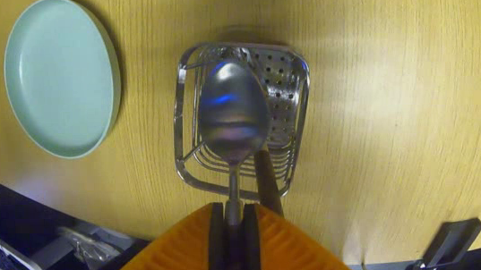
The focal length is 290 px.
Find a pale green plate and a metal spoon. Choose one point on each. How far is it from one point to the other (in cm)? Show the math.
Pale green plate: pixel (61, 63), depth: about 30.0 cm
Metal spoon: pixel (232, 99), depth: about 14.0 cm
Difference across the image: about 20.9 cm
Depth difference = 30.0 - 14.0 = 16.0 cm
Total distance = sqrt(difference across the image^2 + depth difference^2) = sqrt(20.9^2 + 16.0^2) = 26.3 cm
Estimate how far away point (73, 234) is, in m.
0.76
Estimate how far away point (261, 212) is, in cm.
12.7
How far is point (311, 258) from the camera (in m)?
0.09
